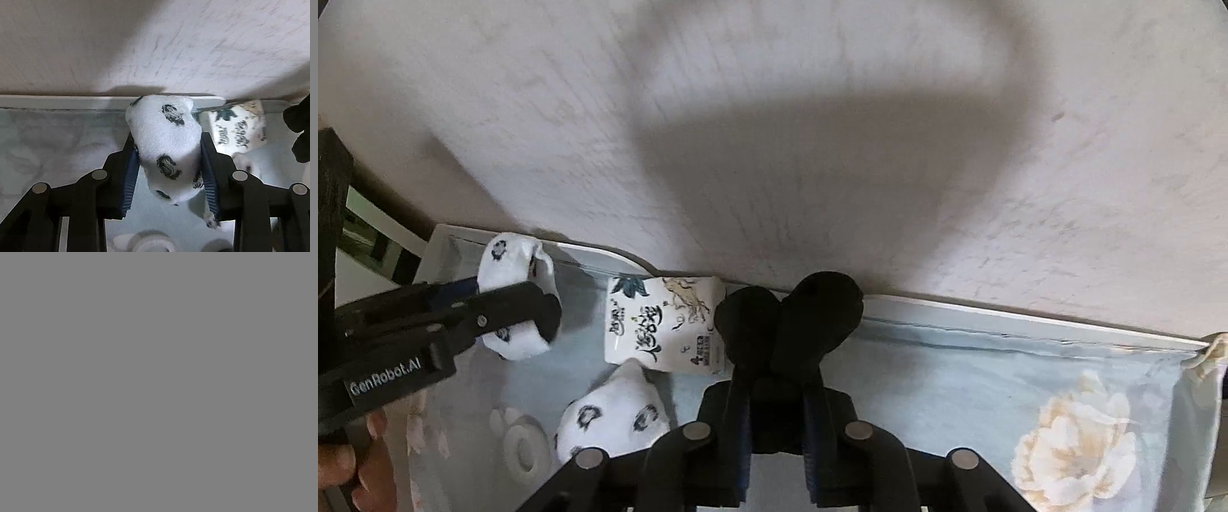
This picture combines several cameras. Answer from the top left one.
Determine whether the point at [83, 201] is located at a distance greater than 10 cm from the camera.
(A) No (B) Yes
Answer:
(A)
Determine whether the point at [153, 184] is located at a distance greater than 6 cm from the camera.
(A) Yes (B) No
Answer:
(A)
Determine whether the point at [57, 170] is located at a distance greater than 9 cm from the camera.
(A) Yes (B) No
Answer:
(A)
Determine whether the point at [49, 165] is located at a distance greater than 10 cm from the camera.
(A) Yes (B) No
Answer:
(A)
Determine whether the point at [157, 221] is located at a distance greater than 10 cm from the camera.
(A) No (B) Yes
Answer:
(B)
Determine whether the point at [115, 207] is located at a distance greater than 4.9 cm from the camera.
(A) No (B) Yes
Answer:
(B)
